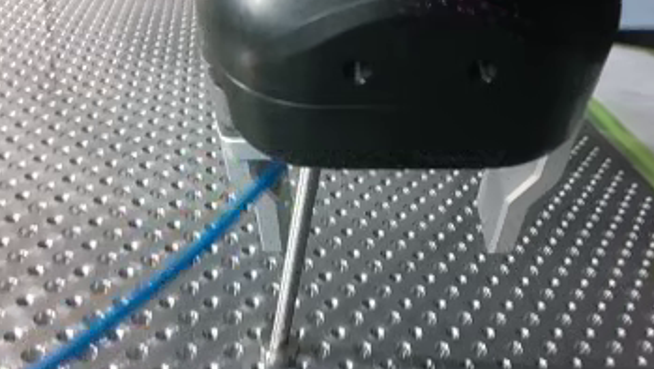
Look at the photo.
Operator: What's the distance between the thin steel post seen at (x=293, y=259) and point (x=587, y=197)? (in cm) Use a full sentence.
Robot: The actual distance between the thin steel post seen at (x=293, y=259) and point (x=587, y=197) is close to 30.0cm.
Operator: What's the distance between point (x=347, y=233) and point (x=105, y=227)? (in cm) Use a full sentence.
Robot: The actual distance between point (x=347, y=233) and point (x=105, y=227) is close to 13.5cm.
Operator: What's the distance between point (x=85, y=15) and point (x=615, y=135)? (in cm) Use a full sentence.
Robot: The actual distance between point (x=85, y=15) and point (x=615, y=135) is close to 52.5cm.
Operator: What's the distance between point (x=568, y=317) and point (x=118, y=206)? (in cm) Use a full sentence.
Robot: The actual distance between point (x=568, y=317) and point (x=118, y=206) is close to 25.8cm.
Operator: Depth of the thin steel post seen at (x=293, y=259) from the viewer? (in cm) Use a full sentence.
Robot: From the lens, the thin steel post seen at (x=293, y=259) is about 22.4cm away.
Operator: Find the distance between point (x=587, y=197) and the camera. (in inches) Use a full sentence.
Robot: Seen from the camera, point (x=587, y=197) lies at a depth of 17.1in.
